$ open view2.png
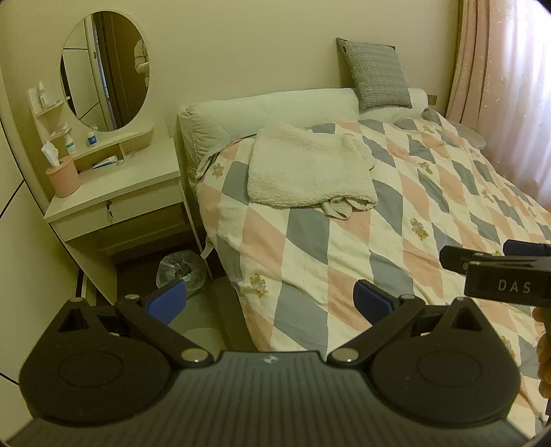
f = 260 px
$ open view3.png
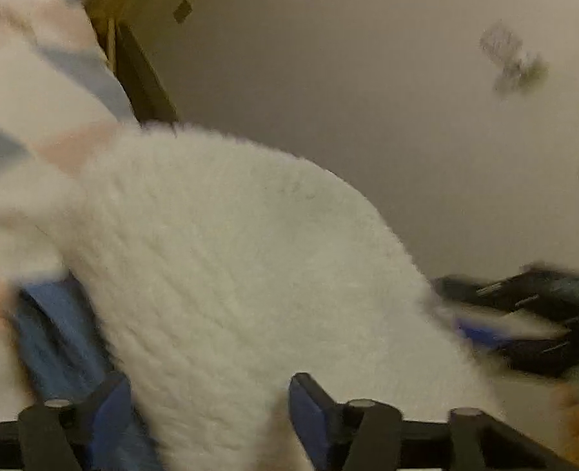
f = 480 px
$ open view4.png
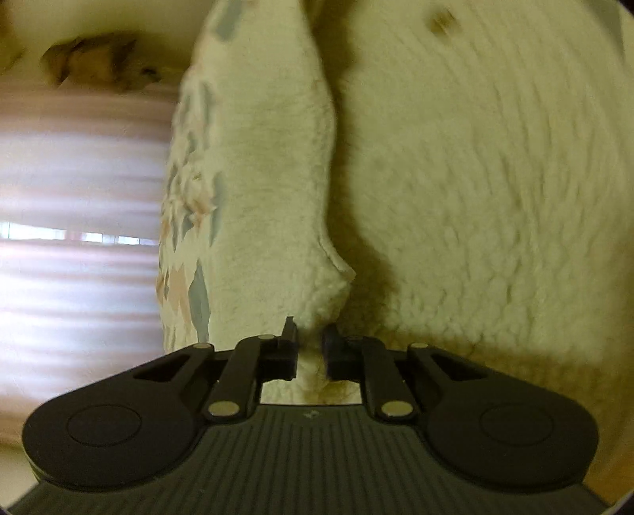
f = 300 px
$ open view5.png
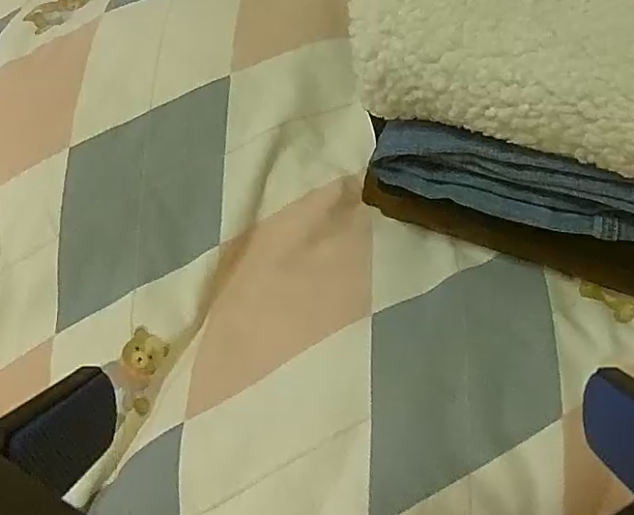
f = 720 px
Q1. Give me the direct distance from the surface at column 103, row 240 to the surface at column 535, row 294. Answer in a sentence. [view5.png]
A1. The distance separating the surface at column 103, row 240 and the surface at column 535, row 294 is roughly 0.306 m.

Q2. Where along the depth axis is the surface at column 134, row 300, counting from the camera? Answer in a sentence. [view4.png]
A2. In camera coordinates, the surface at column 134, row 300 has a depth of 1.616 m.

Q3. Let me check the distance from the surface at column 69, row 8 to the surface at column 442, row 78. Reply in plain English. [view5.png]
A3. Straight-line distance, the surface at column 69, row 8 to the surface at column 442, row 78: 0.418 m.

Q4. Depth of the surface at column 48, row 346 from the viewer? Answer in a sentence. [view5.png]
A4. Relative to the camera, the surface at column 48, row 346 sits at a depth of 0.494 m.

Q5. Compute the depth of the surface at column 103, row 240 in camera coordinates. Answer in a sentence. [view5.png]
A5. The image puts the surface at column 103, row 240 at a depth of 0.513 m.

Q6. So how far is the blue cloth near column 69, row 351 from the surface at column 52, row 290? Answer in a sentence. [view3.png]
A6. distance from the blue cloth near column 69, row 351 to the surface at column 52, row 290 is roughly 0.037 m

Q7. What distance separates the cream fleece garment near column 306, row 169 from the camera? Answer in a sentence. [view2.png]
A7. The z-distance from the camera to the cream fleece garment near column 306, row 169 is 0.789 m.

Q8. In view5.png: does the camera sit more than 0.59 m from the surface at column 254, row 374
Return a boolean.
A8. False

